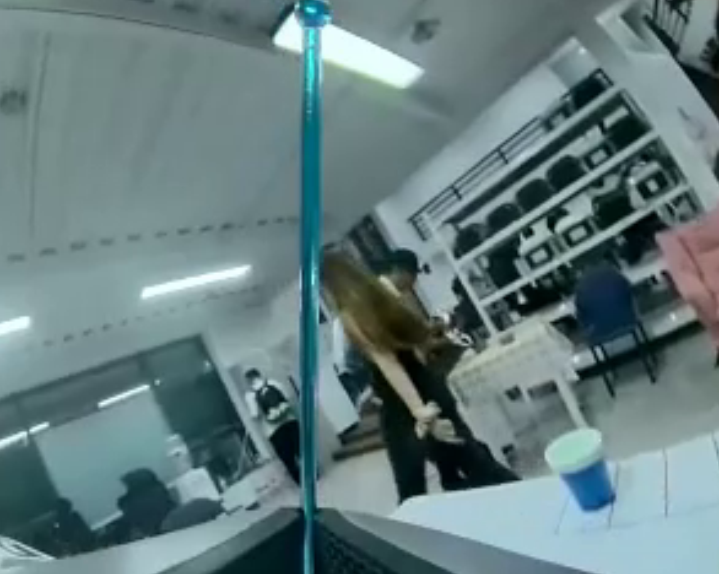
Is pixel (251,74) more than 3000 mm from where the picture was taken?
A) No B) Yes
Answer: A
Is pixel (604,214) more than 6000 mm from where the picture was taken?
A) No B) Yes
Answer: A
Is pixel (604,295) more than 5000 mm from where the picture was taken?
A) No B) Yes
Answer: A
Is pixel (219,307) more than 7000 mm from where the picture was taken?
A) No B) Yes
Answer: A
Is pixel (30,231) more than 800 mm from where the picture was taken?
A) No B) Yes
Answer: B
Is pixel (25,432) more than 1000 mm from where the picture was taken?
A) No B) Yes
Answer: B
